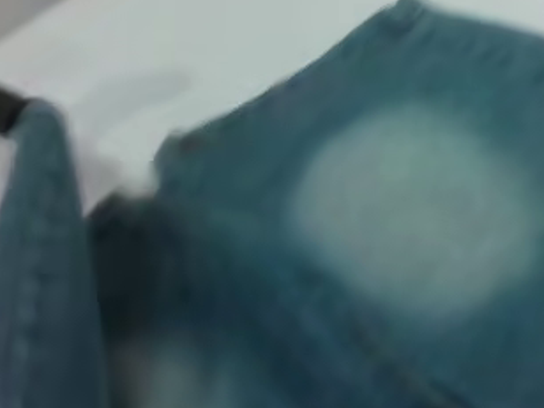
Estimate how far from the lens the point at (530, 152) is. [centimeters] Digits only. 46.5
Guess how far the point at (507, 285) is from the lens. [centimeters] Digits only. 40.7
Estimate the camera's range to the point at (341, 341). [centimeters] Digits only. 42.3
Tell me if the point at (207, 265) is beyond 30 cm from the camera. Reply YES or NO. YES
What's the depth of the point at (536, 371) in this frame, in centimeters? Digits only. 36.7
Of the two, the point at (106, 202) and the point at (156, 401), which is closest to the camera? point at (156, 401)
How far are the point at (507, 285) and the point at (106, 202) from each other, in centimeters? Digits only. 26.2
